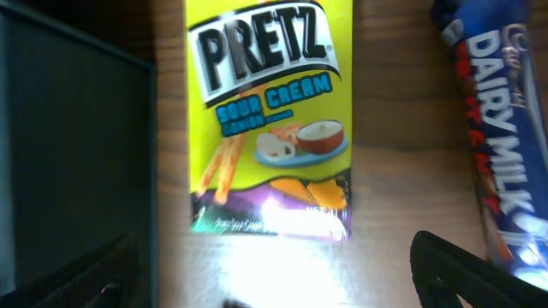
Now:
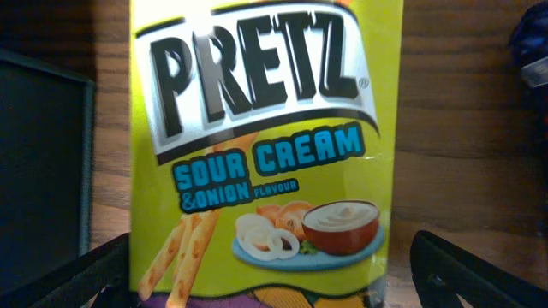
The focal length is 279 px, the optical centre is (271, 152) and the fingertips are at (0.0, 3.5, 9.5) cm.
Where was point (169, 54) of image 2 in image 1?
[211, 39]
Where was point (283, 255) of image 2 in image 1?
[286, 157]
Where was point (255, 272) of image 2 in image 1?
[269, 170]
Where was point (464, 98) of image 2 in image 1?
[406, 58]
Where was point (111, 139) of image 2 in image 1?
[168, 105]
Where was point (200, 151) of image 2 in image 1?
[232, 97]
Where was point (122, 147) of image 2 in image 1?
[176, 110]
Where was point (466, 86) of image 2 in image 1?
[406, 50]
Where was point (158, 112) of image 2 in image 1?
[206, 76]
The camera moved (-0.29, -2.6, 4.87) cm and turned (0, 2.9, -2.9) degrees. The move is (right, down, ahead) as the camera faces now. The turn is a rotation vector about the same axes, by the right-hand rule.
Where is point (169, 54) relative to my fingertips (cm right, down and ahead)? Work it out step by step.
Match in image 1: (211, 39)
Lens distortion: small
Without the rotation = (211, 39) rotated by (0, -2.9, 2.9) degrees = (202, 34)
Parallax in x = 202 - 169 = 33 px
Pixels from centre = 202 - 271 = -69 px
Depth = (focal length × move right - pixels from centre × move ahead) / parallax = (279 × (-0.29) - (-69) × 4.87) / 33 = (-80.91 - (-336.03)) / 33 = 255.12 / 33 = 7.7 cm
Right of the camera = (x - centre x) × depth / focal length = (169 - 271) × 7.7 / 279 = -2.8 cm
Down from the camera = (y - centre y) × depth / focal length = (54 - 152) × 7.7 / 279 = -2.7 cm
From the fingertips = (right, down, depth) - fingertips = (-2.8, -2.7, 7.7) - (0.0, 3.5, 9.5) = (-2.8, -6.2, -1.8) cm
Is that point where the fingertips would close? no
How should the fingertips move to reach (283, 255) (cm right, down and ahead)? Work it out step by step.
Match in image 1: (286, 157)
Lens distortion: small
Without the rotation = (286, 157) rotated by (0, -2.9, 2.9) degrees = (272, 157)
Parallax in y = 157 - 255 = -98 px
Pixels from centre = 157 - 152 = 5 px
Depth = (focal length × move down - pixels from centre × move ahead) / parallax = (279 × (-2.6) - 5 × 4.87) / (-98) = (-725.4 - 24.35) / (-98) = -749.75 / (-98) = 7.7 cm
Right of the camera = (x - centre x) × depth / focal length = (283 - 271) × 7.7 / 279 = 0.3 cm
Down from the camera = (y - centre y) × depth / focal length = (255 - 152) × 7.7 / 279 = 2.8 cm
From the fingertips = (right, down, depth) - fingertips = (0.3, 2.8, 7.7) - (0.0, 3.5, 9.5) = (0.3, -0.7, -1.8) cm
Is that point where the fingertips would close? maybe
